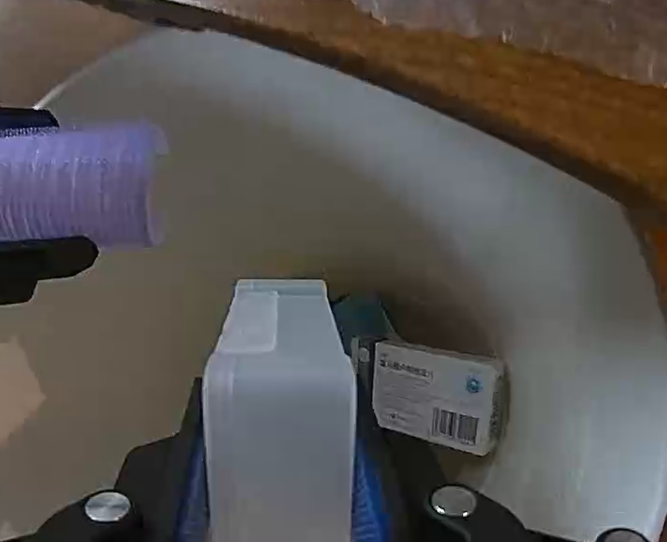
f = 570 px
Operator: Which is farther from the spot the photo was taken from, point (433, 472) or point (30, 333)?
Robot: point (30, 333)
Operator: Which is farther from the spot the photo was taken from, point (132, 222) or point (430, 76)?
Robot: point (132, 222)
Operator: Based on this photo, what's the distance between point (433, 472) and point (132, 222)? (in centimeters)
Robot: 12
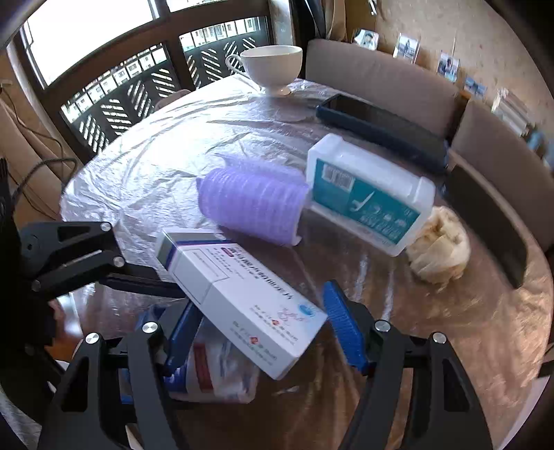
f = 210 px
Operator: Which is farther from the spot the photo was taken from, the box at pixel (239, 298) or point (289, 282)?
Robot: point (289, 282)
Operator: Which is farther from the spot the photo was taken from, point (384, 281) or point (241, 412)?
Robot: point (384, 281)
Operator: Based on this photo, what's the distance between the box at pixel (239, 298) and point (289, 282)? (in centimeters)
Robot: 5
